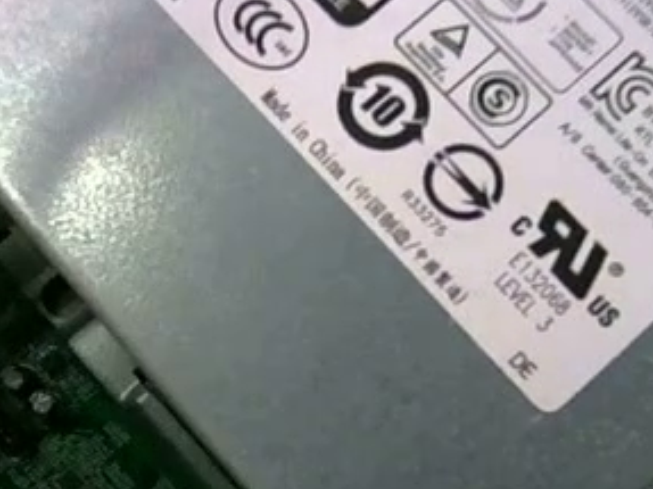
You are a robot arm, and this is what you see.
The distance between the lens and the grey power supply at 412,267 is 0.068 meters.
The 3D distance between point 579,158 and the grey power supply at 412,267 comes to 0.015 meters.
distance from point 340,187 to point 271,208 is roughly 0.005 meters
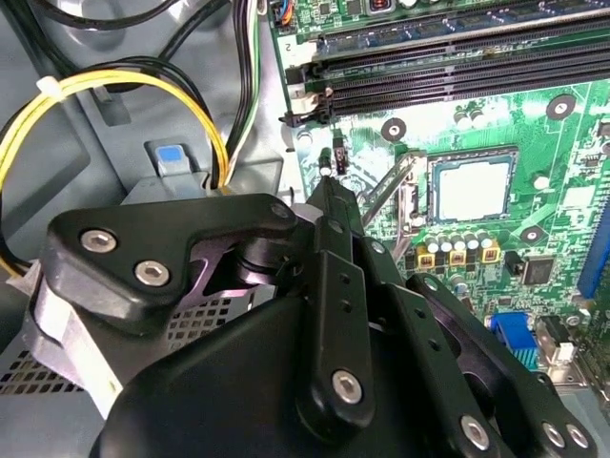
The distance between the lens and the cpu at 476,189 is 0.192 meters.
The 3D distance between point 517,424 and point 60,425 comes to 0.115 meters.
distance from the cpu at 476,189 to point 361,157 is roughly 0.061 meters
